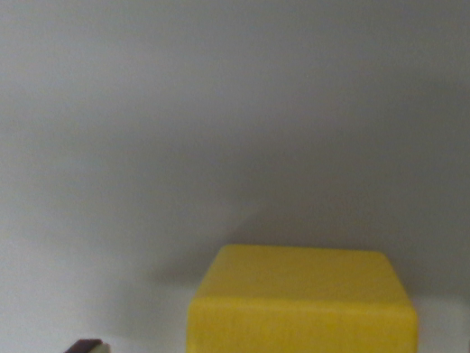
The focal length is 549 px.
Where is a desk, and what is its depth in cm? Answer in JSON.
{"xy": [288, 67], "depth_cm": 13.9}
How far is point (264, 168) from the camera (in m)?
0.142
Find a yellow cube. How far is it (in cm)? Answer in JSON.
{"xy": [302, 306], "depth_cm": 10.3}
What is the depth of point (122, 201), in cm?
14.4
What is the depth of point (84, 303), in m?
0.147
